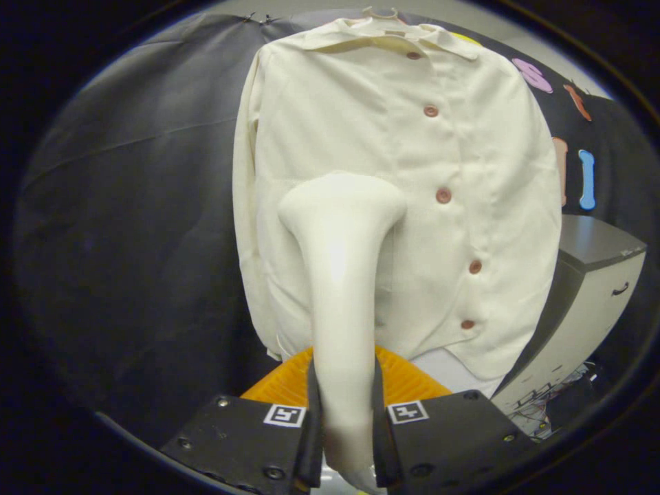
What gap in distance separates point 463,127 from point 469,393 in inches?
9.50

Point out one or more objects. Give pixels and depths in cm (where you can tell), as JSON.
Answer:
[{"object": "garment steamer", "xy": [342, 275]}, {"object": "hanging shirt", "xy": [421, 229], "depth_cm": 19.6}]

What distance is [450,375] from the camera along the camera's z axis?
0.225 meters

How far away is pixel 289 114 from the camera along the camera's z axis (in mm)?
190

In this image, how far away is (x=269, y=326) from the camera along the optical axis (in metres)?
0.286

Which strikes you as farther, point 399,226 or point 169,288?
point 169,288

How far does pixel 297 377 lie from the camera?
95mm

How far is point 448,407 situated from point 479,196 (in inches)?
7.88

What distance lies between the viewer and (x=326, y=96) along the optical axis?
0.180 meters

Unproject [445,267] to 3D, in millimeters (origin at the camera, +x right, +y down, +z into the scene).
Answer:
(111, 22, 196)

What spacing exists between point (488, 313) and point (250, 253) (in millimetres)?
289

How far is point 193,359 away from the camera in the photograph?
1.041 ft

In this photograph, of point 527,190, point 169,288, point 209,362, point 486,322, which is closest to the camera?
point 527,190

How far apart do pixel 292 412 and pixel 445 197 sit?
0.212 m

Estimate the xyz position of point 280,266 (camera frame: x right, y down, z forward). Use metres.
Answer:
(-0.053, 0.023, 0.235)

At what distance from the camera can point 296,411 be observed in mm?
59

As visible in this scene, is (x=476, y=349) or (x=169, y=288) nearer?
(x=476, y=349)

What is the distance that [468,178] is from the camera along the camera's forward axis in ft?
0.570
